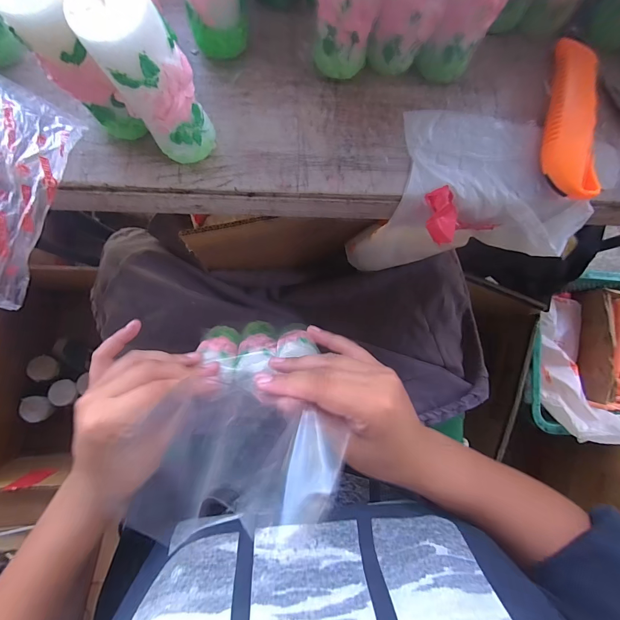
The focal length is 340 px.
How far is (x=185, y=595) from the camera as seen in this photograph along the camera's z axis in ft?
0.668

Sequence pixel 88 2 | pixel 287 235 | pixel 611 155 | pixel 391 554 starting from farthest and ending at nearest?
pixel 287 235, pixel 611 155, pixel 391 554, pixel 88 2

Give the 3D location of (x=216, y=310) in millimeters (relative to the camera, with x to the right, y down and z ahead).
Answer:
(-119, 0, 431)

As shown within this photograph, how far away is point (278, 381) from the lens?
0.740 feet

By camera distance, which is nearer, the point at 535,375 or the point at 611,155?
the point at 611,155

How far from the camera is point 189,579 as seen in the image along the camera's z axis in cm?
21.1

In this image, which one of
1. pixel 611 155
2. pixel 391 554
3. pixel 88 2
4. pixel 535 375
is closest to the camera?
pixel 88 2

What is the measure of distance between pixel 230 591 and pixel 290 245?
37.0 cm

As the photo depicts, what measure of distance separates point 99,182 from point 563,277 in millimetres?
798

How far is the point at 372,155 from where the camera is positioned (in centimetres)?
27.1

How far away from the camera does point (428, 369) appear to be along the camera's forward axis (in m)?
0.428

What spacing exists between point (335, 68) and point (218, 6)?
0.283 ft

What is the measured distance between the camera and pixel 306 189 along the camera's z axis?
0.268 meters

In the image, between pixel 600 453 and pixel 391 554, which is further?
pixel 600 453

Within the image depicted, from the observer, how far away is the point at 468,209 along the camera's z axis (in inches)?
11.17

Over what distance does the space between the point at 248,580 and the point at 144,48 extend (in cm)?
29.9

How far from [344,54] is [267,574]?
354 mm

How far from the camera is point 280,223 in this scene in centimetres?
44.9

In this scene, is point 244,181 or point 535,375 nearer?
point 244,181

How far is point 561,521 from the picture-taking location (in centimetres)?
27.8

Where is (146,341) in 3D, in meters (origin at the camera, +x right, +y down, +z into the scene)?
(-0.190, 0.037, 0.395)

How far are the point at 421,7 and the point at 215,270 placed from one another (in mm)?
337

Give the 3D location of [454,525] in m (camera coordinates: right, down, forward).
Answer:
(0.107, 0.160, 0.251)
